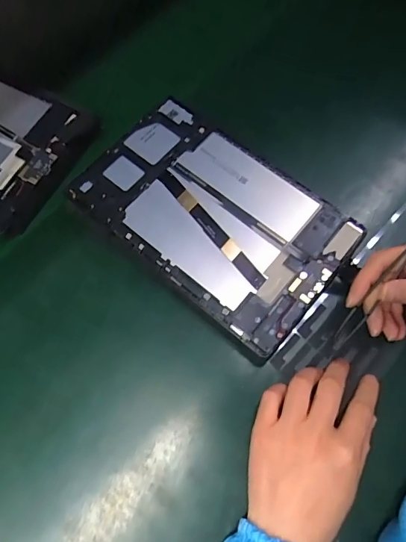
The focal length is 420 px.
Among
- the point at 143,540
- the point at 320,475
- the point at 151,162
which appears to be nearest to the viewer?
the point at 320,475

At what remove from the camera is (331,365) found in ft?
1.11

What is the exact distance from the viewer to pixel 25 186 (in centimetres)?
40.5

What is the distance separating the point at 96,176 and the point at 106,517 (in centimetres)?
29.1

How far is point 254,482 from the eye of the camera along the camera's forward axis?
30.3 cm

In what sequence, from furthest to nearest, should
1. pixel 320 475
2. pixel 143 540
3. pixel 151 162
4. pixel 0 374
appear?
pixel 151 162, pixel 0 374, pixel 143 540, pixel 320 475

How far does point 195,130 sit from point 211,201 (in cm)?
7.8

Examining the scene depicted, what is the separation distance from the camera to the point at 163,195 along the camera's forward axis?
0.40 meters

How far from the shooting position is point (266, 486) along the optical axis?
29.6 cm

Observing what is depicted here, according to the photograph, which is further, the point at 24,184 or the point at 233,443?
the point at 24,184

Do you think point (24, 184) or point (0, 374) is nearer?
point (0, 374)

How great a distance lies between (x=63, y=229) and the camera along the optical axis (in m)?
0.39

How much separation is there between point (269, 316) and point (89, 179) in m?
0.21

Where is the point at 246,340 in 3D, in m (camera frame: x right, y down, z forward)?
(0.036, 0.057, 0.346)

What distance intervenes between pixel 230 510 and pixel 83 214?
0.913ft

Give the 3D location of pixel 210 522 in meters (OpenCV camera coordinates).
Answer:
(0.006, 0.190, 0.317)

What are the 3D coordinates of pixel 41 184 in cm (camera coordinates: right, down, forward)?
(-15.6, -8.3, 40.5)

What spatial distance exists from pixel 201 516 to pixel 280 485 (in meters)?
0.07

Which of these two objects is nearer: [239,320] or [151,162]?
[239,320]

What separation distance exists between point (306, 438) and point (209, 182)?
233mm

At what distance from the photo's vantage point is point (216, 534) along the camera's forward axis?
31.6 centimetres

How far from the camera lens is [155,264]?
36.6cm

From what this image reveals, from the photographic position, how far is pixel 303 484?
0.937ft
